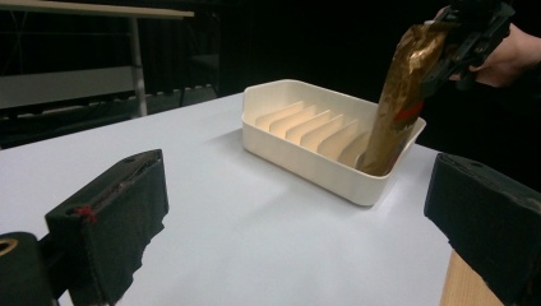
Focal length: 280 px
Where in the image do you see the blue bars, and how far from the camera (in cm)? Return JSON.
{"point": null, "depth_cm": null}
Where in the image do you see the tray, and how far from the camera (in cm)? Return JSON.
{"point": [300, 156], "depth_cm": 35.8}
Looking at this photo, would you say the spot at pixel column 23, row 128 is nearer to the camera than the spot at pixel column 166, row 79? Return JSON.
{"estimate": true}
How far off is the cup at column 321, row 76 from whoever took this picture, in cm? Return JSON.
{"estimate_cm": null}
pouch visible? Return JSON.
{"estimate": true}
